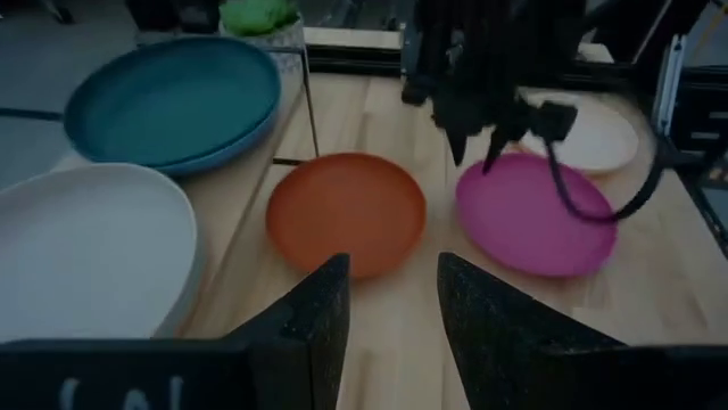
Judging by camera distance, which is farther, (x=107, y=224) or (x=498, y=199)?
(x=498, y=199)

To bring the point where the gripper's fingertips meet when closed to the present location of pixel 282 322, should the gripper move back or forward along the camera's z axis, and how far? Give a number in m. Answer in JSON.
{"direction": "back", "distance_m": 0.044}

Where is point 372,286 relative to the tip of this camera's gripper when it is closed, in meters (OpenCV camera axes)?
(-0.004, 0.071, 0.315)

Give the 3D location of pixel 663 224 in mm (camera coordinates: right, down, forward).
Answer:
(389, 22, 477)

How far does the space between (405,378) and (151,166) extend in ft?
0.97

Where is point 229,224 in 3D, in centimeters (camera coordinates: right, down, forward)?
(-11.1, 1.3, 29.7)

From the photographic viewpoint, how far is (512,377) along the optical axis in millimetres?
65

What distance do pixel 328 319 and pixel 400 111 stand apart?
61.6 centimetres

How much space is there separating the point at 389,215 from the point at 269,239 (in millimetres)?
157

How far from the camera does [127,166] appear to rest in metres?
0.28

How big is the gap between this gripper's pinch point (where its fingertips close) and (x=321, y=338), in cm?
4.8

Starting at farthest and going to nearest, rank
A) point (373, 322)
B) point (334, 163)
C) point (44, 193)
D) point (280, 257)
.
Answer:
1. point (334, 163)
2. point (280, 257)
3. point (373, 322)
4. point (44, 193)

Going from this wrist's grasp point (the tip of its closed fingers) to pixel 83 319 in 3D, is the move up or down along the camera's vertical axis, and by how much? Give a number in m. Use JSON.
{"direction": "down", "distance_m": 0.056}

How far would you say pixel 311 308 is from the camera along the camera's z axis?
2.78 inches

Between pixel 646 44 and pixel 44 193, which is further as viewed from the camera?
pixel 646 44

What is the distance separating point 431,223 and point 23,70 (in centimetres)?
334.7

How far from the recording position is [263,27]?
54.7cm

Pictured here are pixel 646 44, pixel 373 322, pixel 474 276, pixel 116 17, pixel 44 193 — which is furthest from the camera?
pixel 116 17

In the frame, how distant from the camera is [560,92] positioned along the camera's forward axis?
2.229 feet

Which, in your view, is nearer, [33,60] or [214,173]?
[214,173]

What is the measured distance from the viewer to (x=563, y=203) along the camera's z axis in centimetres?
49.4

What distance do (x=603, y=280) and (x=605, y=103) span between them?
388 millimetres

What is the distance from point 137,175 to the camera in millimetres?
281

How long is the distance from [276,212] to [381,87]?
35.8cm

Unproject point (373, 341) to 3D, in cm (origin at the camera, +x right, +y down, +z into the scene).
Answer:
(0.7, 13.8, 38.2)

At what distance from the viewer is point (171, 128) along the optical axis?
33.6 cm

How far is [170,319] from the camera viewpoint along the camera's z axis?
0.698 ft
